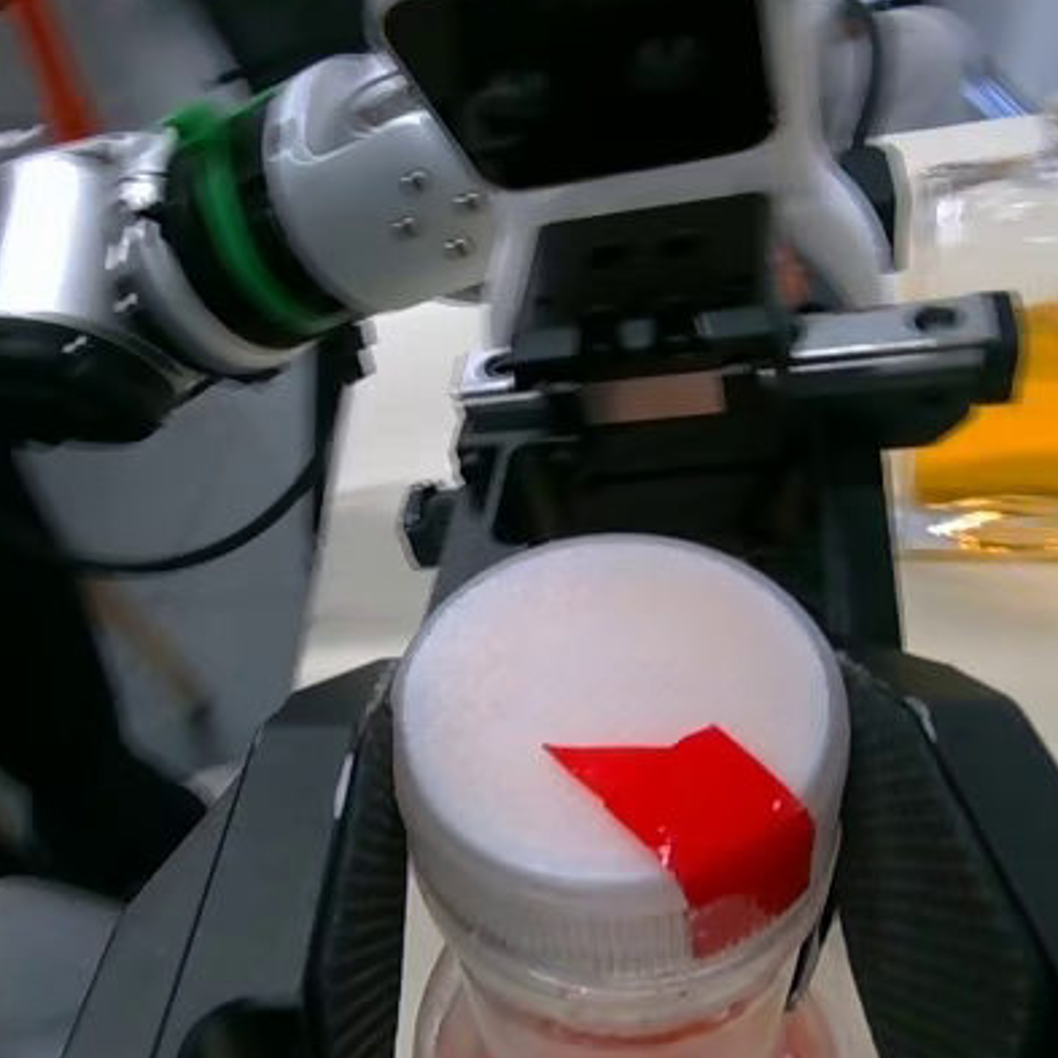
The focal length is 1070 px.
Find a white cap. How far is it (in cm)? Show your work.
Position in the image: (593, 642)
Endpoints: (396, 770), (845, 751)
Apparent span = sqrt((845 - 396)^2 + (770 - 751)^2) = 449 px
Physical span: about 3.4 cm
Depth = focal length * physical span / apparent span = 1070 * 3.4 / 449 = 8.1 cm
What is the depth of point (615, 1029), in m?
0.083
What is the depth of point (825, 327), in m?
0.143
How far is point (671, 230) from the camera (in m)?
0.142
